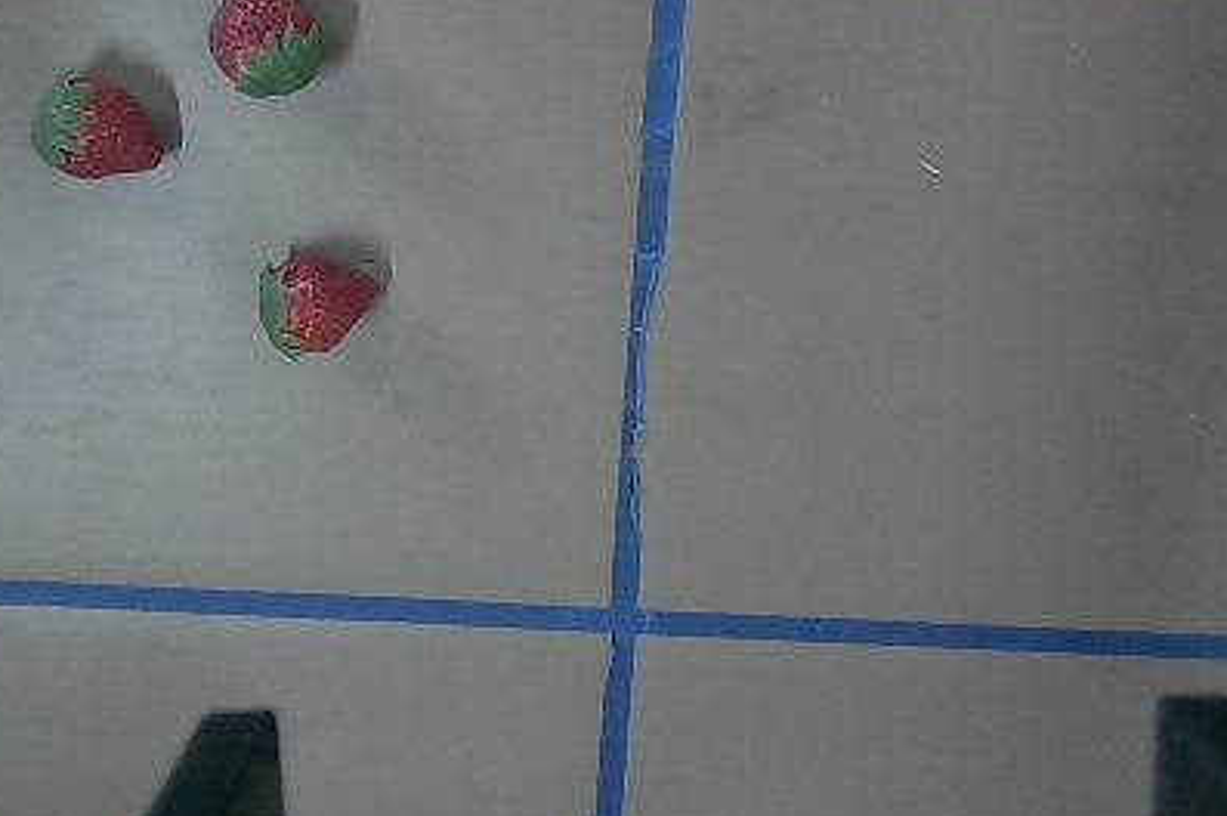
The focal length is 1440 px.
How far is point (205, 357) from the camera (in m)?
0.478
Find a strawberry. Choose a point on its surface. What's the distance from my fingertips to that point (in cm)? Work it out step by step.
Where the fingertips would meet: pixel (710, 738), depth: about 16.0 cm
Strawberry: pixel (264, 29), depth: about 42.0 cm
Ahead = object depth - fingertip depth = 42.0 - 16.0 = 26.0 cm
Right of the fingertips: about -11.1 cm
Down from the fingertips: about -11.4 cm
Distance = sqrt(ahead^2 + right^2 + down^2) = sqrt(26.0^2 + (-11.1)^2 + (-11.4)^2) = 30.5 cm
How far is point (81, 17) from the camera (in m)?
0.447
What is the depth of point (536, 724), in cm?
51.7
